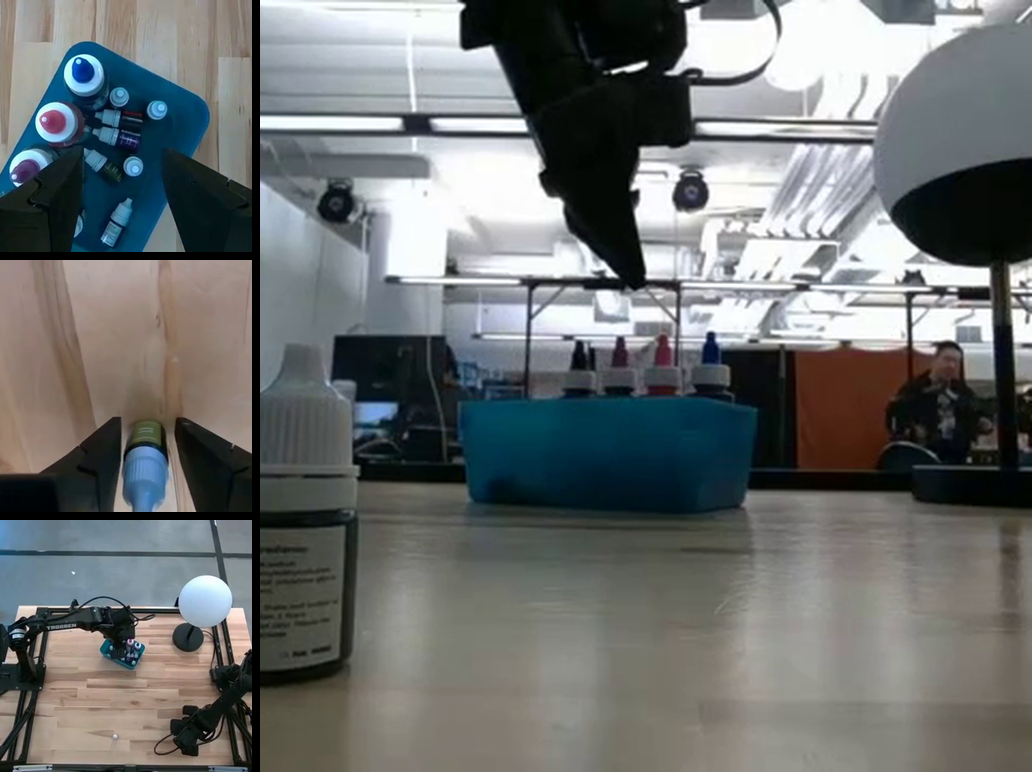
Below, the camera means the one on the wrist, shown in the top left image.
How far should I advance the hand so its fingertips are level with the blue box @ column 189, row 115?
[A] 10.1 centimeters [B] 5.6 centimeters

[A]

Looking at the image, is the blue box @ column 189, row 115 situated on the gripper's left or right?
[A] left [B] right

[B]

